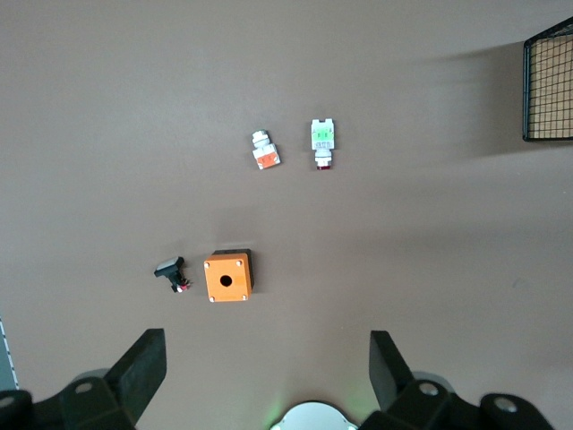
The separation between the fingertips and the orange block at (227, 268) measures 0.448 m.
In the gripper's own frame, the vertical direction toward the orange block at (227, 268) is down.
